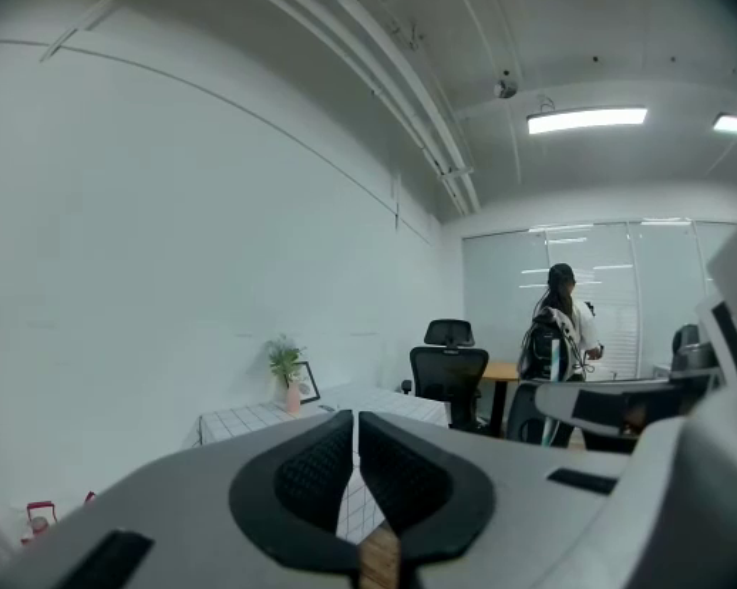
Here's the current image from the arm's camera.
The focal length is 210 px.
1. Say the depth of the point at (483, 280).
Estimated at 277 centimeters.
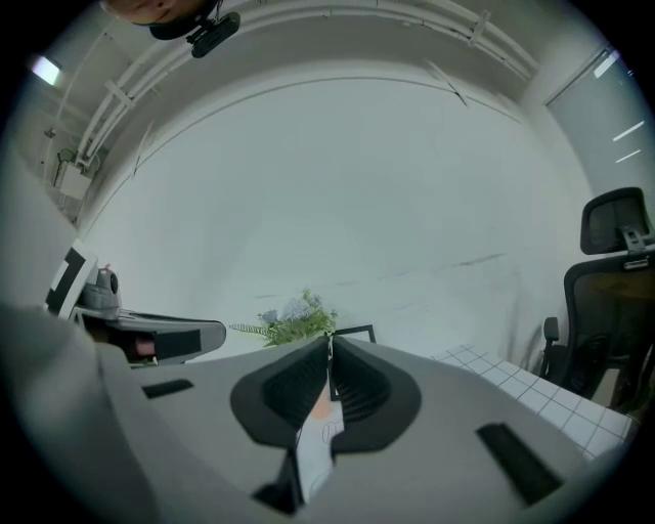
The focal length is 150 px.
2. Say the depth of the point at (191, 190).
Estimated at 56 centimeters.
